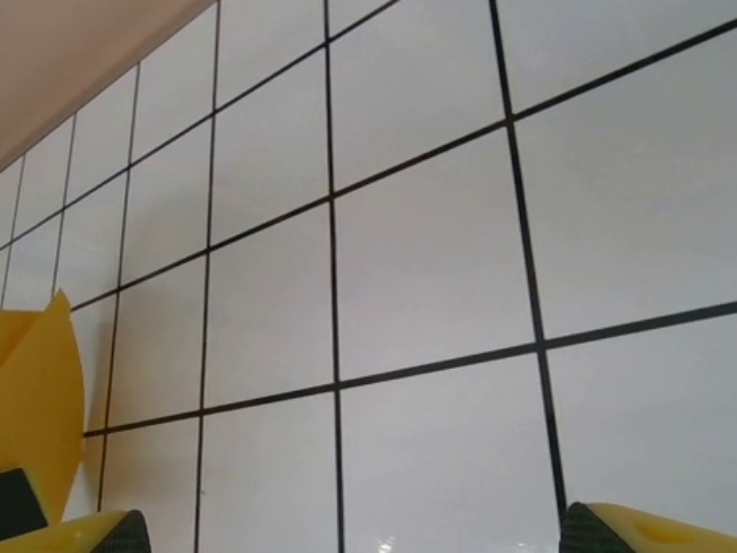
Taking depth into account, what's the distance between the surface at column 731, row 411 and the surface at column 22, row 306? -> 53.6cm.
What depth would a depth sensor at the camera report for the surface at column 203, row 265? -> 38.1cm.
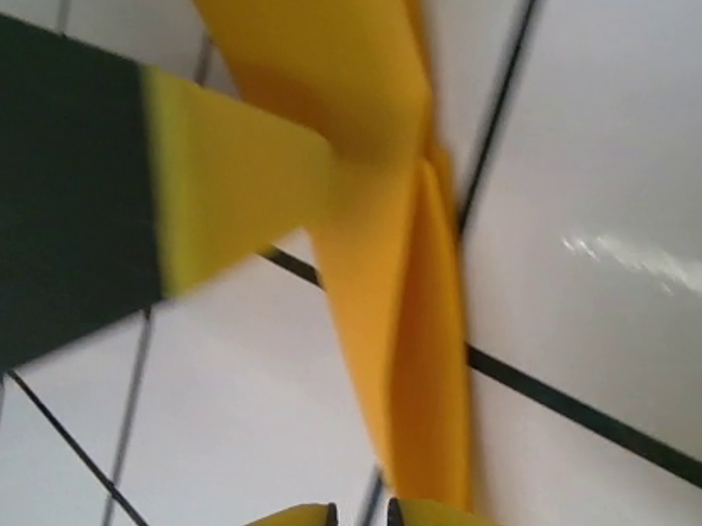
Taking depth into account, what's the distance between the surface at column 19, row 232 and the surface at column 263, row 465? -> 9.7cm.
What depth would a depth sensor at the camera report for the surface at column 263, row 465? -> 17.1cm.
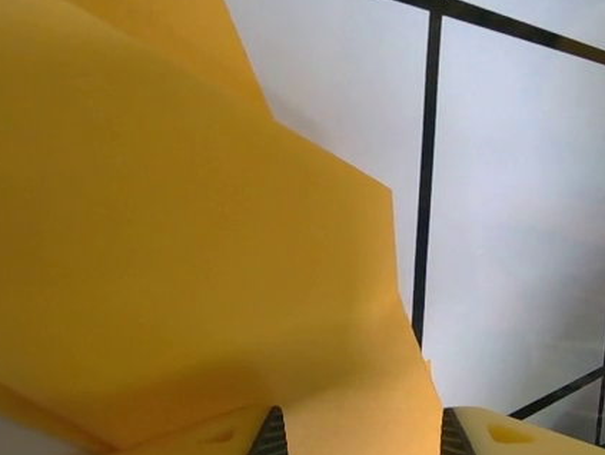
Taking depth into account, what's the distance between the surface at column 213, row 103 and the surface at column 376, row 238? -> 3.8cm.
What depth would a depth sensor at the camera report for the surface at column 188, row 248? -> 7.9cm.
